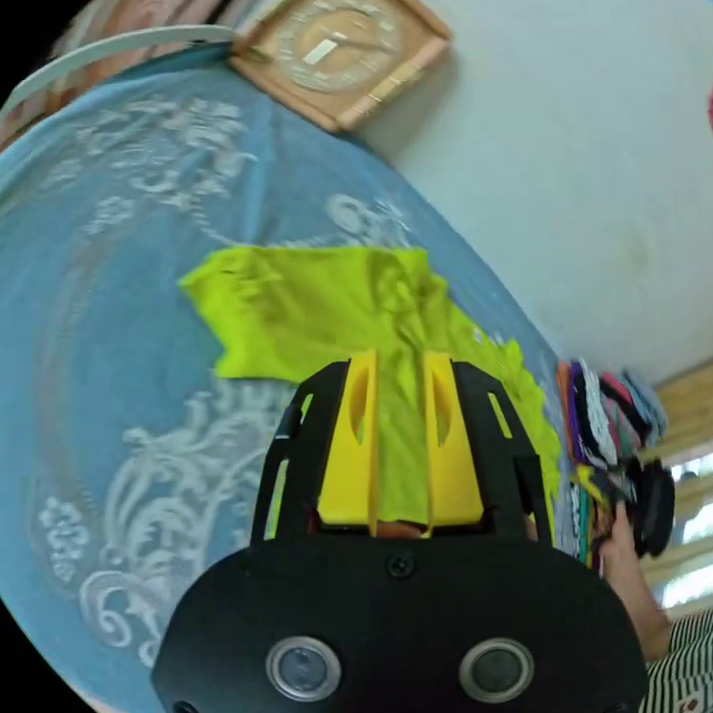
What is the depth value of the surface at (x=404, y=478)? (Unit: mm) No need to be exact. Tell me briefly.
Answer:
Around 302 mm.
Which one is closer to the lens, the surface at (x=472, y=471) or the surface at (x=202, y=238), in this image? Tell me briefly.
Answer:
Should be the surface at (x=472, y=471).
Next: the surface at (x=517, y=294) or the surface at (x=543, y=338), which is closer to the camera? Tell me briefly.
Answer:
That's the surface at (x=517, y=294).
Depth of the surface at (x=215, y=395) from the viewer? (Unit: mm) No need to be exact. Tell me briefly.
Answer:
Close to 221 mm.
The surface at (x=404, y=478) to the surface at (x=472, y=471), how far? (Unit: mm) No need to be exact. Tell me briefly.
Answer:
They're about 263 mm apart.
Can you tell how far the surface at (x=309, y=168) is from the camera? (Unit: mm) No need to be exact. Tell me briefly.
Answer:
Depth: 431 mm.
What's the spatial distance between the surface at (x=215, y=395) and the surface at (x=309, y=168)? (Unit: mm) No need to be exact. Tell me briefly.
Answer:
Close to 436 mm.
